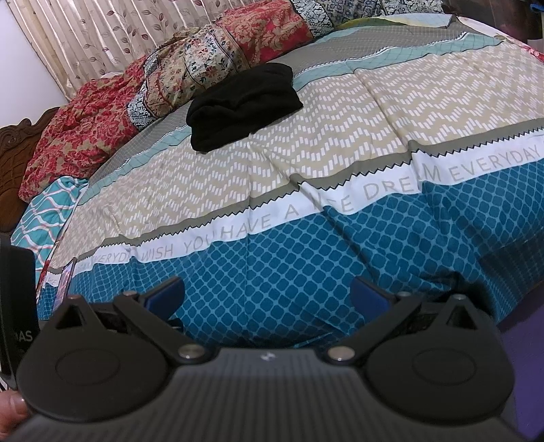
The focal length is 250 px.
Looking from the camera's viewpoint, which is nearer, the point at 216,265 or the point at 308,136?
the point at 216,265

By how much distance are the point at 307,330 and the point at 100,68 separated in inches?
65.71

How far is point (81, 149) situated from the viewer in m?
0.772

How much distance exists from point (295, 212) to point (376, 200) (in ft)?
0.264

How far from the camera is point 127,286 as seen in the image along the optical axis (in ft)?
0.973

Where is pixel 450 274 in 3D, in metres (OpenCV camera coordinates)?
(0.135, 0.041, 0.145)

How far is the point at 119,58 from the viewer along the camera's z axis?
3.486ft

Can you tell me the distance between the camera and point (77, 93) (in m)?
0.941

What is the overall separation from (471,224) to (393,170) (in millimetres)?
96

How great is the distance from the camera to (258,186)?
0.312 metres

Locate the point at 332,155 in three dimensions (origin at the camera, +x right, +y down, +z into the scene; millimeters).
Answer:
(78, -73, 280)

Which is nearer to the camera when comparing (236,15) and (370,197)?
(370,197)

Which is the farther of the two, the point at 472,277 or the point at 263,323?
the point at 263,323

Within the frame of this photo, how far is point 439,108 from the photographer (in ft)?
0.793

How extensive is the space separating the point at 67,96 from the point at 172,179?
148.9 cm

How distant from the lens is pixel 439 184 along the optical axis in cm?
18.4

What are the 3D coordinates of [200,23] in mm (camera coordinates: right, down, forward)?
(-337, -1020, 1007)

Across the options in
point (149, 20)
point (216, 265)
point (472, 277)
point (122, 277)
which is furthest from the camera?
point (149, 20)

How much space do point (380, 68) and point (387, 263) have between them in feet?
1.265

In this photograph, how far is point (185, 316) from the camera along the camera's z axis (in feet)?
0.729

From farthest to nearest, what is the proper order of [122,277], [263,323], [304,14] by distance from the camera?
[304,14] → [122,277] → [263,323]

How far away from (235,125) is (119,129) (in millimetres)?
570

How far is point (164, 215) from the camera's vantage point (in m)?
0.368
